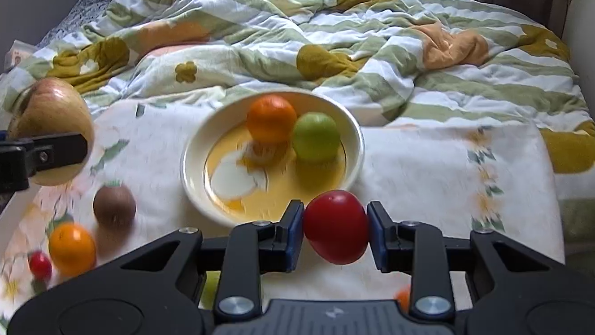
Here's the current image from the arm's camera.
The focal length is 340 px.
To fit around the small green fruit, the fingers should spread 2.1 inches.
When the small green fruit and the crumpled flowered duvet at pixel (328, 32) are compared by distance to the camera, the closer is the small green fruit.
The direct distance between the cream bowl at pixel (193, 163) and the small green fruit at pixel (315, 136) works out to 5.4 inches.
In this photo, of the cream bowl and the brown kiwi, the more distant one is the cream bowl.
